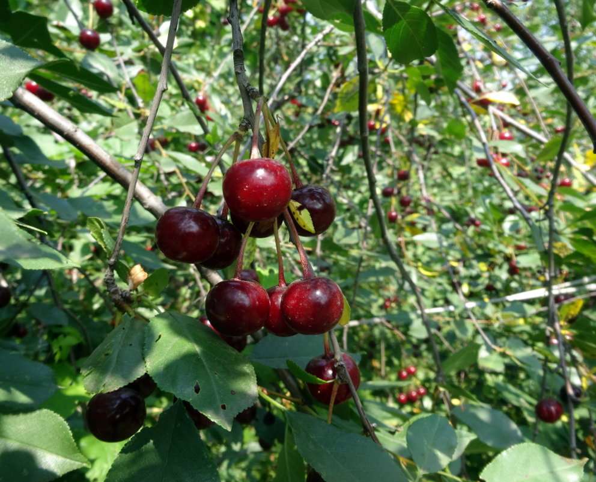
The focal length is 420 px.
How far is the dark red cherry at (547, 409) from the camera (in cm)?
30.8
